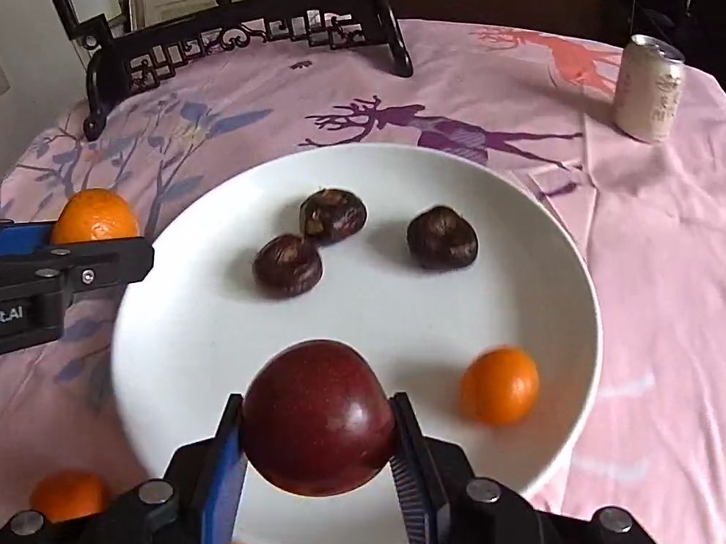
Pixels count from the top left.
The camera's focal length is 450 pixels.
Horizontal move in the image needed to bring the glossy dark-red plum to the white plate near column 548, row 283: right.
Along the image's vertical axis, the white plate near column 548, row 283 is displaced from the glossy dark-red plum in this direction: up.
